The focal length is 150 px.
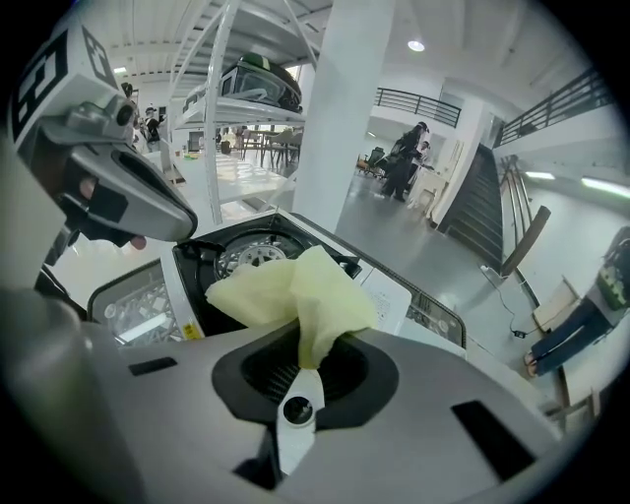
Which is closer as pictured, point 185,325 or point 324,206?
point 185,325

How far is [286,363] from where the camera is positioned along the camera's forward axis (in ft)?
0.26

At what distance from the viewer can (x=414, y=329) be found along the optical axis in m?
0.20

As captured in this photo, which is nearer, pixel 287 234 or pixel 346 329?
pixel 346 329

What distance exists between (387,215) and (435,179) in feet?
4.11

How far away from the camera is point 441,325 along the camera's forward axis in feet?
0.82

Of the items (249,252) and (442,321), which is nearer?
(249,252)

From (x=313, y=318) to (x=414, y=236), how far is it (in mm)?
2144

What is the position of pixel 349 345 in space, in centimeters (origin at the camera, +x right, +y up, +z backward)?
(1.9, -5.1, -6.7)

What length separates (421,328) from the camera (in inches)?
7.84

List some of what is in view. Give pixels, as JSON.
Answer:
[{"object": "cloth", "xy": [290, 291]}]

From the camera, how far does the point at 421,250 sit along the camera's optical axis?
1.53 m

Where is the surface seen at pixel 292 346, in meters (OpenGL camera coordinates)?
(-0.013, -0.065, -0.084)

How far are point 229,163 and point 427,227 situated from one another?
2.74 m

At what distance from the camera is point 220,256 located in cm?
18.5

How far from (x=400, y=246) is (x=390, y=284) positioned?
1.58 meters

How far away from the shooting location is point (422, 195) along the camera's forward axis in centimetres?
236.8

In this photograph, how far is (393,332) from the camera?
0.487 ft
